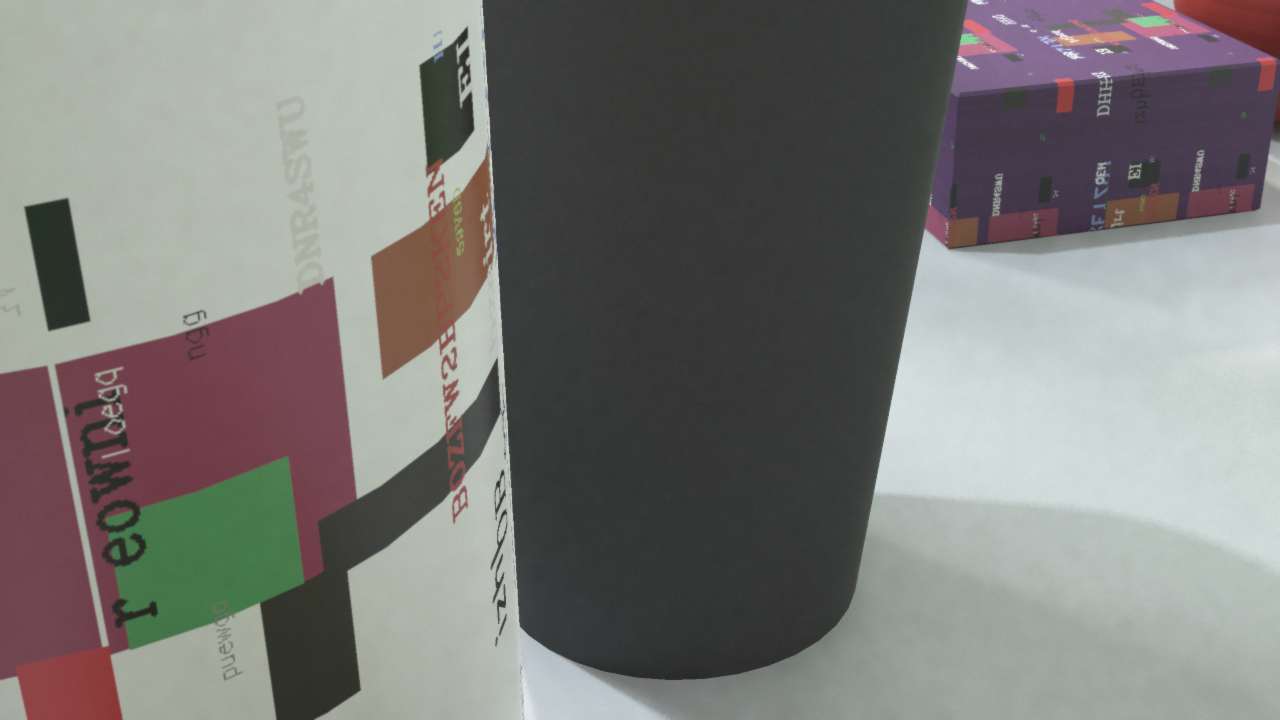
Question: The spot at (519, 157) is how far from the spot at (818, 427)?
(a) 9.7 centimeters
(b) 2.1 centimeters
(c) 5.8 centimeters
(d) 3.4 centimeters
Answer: c

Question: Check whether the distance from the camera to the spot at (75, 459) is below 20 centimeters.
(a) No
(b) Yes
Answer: b

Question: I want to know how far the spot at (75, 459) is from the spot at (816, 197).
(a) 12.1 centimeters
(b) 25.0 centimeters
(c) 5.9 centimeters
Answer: a

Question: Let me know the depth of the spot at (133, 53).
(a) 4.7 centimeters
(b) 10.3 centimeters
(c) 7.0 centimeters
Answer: b

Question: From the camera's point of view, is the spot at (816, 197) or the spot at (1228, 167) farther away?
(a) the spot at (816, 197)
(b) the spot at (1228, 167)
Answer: b

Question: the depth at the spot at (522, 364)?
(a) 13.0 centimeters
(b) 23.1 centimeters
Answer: b

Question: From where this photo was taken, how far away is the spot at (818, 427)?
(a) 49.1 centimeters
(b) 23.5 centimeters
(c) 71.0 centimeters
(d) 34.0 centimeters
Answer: b

